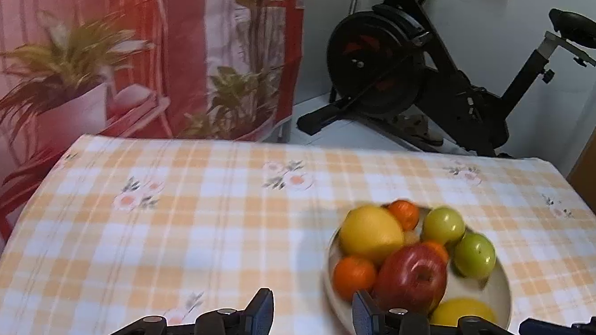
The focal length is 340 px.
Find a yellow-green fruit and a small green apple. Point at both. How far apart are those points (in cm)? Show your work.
Yellow-green fruit: at (369, 232), depth ≈ 30.3 cm
Small green apple: at (474, 256), depth ≈ 31.2 cm
Gap across the image ≈ 11.6 cm
Depth gap = 31.2 - 30.3 = 0.9 cm
Total distance = √(gap across the image² + depth gap²) = √(11.6² + 0.9²) = 11.6 cm
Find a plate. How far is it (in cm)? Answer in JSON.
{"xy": [492, 291], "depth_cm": 31.5}
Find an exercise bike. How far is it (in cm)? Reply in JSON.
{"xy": [379, 73], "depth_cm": 127.3}
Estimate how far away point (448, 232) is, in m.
0.330
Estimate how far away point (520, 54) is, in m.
1.069
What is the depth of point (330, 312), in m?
0.298
